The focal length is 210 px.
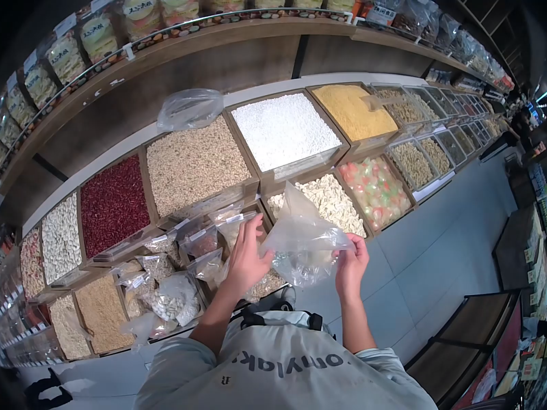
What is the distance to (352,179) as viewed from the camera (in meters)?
0.842

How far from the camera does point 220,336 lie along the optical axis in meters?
0.387

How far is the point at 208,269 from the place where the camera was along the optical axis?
2.162 feet

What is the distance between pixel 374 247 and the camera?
156.0 cm

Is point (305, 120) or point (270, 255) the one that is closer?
point (270, 255)

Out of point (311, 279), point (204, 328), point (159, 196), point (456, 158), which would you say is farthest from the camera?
point (456, 158)

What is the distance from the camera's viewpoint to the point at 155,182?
0.590 meters

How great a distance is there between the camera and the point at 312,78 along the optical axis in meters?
0.878

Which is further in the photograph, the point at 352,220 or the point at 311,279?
the point at 352,220

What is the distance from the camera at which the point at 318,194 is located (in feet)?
2.485

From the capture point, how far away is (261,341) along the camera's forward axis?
0.372m

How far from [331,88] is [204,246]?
2.624 feet

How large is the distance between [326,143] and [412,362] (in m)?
2.160

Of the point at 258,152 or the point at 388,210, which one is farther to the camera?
the point at 388,210

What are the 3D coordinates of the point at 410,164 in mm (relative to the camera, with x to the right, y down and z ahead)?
(757, -241, 975)

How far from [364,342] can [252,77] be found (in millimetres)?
1008

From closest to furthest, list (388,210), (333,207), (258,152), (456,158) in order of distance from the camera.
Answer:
(258,152), (333,207), (388,210), (456,158)

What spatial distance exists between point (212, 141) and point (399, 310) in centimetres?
196.7

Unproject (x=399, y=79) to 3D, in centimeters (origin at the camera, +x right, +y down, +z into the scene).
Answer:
(84.9, -88.9, 105.7)

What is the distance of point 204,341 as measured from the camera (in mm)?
368

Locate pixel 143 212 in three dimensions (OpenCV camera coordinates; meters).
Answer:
(-0.416, 0.018, 0.578)

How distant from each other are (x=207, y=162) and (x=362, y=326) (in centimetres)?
64.2

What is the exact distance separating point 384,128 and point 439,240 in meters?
1.971
